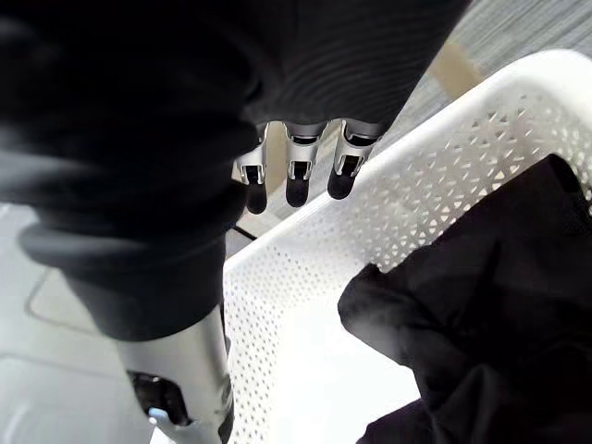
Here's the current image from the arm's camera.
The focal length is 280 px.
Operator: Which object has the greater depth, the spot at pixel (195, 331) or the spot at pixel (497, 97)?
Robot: the spot at pixel (497, 97)
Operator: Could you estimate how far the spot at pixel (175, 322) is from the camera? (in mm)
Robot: 66 millimeters
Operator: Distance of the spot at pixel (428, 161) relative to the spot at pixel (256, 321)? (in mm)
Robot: 263 millimeters
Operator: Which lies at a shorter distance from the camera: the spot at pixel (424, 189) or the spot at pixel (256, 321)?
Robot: the spot at pixel (424, 189)
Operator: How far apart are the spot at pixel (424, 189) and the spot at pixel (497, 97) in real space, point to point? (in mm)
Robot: 73 millimeters
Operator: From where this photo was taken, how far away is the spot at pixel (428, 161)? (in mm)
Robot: 203 millimeters
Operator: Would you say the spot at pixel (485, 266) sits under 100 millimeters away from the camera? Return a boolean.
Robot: false
